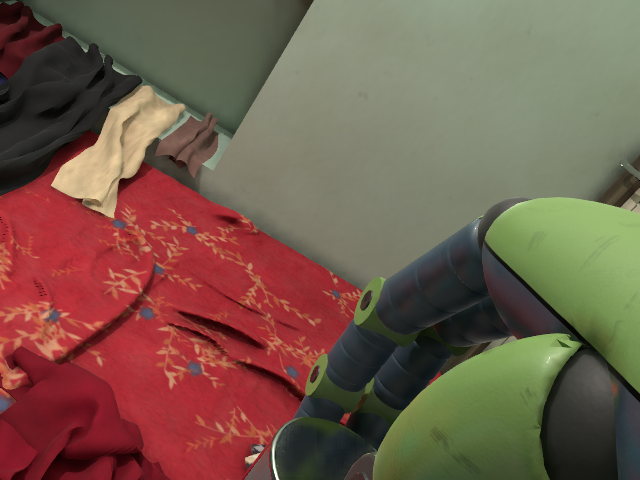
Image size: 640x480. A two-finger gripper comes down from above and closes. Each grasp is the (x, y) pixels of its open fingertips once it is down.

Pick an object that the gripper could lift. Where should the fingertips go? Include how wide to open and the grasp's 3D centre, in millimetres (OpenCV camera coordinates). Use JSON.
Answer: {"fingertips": [[216, 337], [219, 316]], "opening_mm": 59, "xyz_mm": [-178, 152, 1068]}

